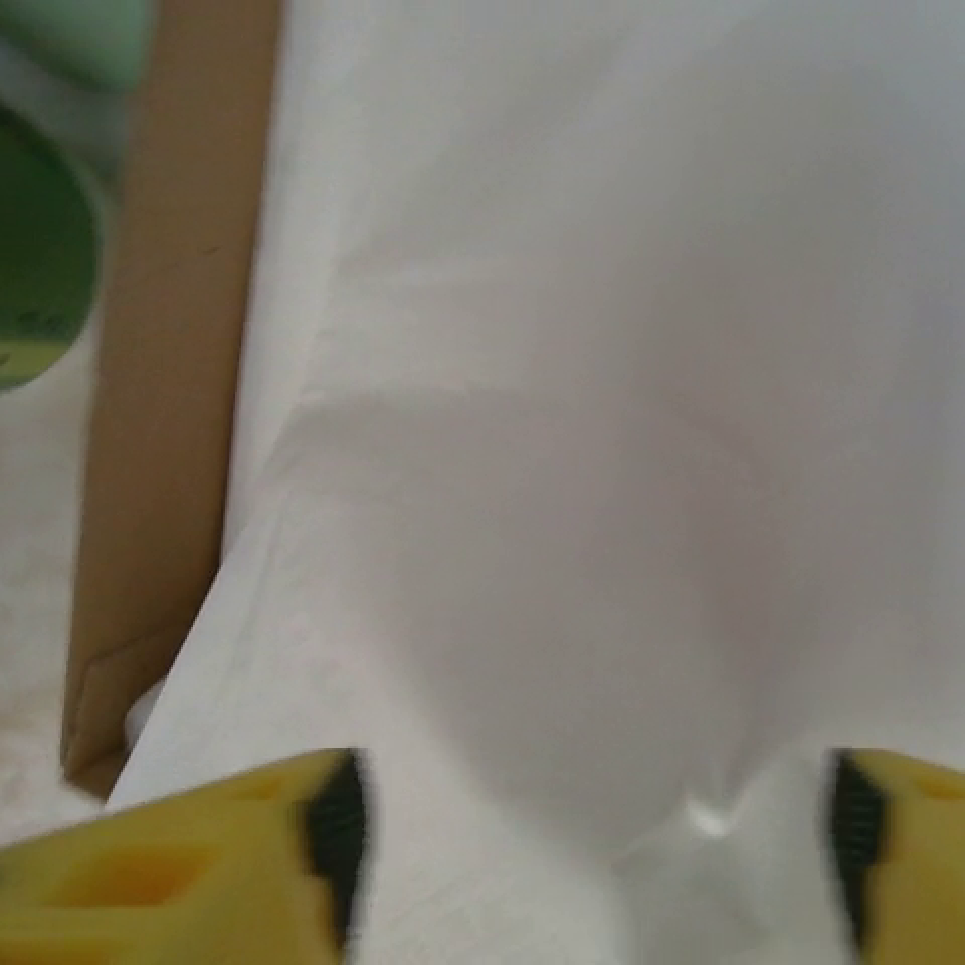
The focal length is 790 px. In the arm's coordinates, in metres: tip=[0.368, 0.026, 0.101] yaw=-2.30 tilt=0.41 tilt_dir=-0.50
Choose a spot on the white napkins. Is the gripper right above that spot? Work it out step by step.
White napkins: at (756, 403)
Going straight down, the gripper lands at: (635, 629)
Gap right in the picture ≈ 0.027 m
Gap up in the picture ≈ 0.051 m
Picture right, in the arm's axes = (cos(yaw), sin(yaw)) = (cos(-2.30), sin(-2.30)) = (-0.666, -0.746)
Picture up, in the arm's axes = (-sin(yaw), cos(yaw)) = (0.746, -0.666)
Move = gap right * picture right + gap up * picture up = 0.027 * (-0.666, -0.746) + 0.051 * (0.746, -0.666) = (0.020, -0.054) m
Target = tip + move = (0.368, 0.026) + (0.020, -0.054) = (0.388, -0.028) m
Distance to move = sqrt(0.020^2 + (-0.054)^2) = 0.058 m
Lined up (within 0.02 m)? 0.058 >= 0.02, so no
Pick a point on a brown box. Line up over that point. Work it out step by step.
Brown box: at (175, 362)
Going straight down, the gripper lands at: (635, 629)
Gap right in the picture ≈ -0.086 m
Gap up in the picture ≈ 0.057 m
Picture right, in the arm's axes = (cos(yaw), sin(yaw)) = (cos(-2.30), sin(-2.30)) = (-0.666, -0.746)
Picture up, in the arm's axes = (-sin(yaw), cos(yaw)) = (0.746, -0.666)
Move = gap right * picture right + gap up * picture up = -0.086 * (-0.666, -0.746) + 0.057 * (0.746, -0.666) = (0.100, 0.026) m
Target = tip + move = (0.368, 0.026) + (0.100, 0.026) = (0.468, 0.052) m
Distance to move = sqrt(0.100^2 + 0.026^2) = 0.103 m
Already lined up (within 0.02 m)? 0.103 >= 0.02, so no
